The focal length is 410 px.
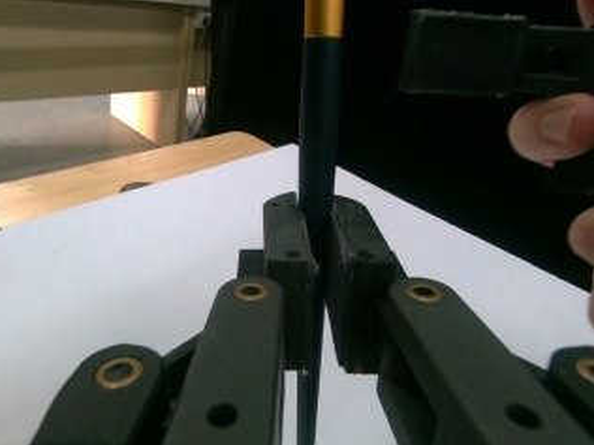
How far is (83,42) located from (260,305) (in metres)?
1.648

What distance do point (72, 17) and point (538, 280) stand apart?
1531mm

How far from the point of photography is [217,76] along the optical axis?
4.776 ft

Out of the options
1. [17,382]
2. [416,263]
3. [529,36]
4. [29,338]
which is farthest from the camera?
[416,263]

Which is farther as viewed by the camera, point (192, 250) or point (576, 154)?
point (192, 250)

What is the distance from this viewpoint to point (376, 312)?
0.083 meters

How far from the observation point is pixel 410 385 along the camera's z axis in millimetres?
72

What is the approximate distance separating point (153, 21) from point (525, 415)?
5.894 ft

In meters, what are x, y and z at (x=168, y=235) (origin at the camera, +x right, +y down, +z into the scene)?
(-0.116, 0.012, 0.358)

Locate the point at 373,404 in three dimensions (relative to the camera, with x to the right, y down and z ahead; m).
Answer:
(0.049, 0.118, 0.267)

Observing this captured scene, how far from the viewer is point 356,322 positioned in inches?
3.29

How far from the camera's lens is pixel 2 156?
5.342 feet

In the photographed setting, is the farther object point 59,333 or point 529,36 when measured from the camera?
point 59,333

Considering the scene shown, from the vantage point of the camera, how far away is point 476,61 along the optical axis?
0.428ft

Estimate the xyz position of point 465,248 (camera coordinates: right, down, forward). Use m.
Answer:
(0.185, 0.029, 0.465)

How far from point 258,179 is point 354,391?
28.3 cm

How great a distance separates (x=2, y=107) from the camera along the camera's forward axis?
1.991 meters

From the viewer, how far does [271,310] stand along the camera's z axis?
2.66 inches

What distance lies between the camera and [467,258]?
1.473 ft

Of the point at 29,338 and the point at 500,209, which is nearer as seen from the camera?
the point at 29,338

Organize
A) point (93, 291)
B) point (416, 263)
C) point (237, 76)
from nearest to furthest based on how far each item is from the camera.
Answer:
point (93, 291) → point (416, 263) → point (237, 76)

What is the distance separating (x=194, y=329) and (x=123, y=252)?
3.86 inches

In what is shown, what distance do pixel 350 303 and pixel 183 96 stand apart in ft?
6.215
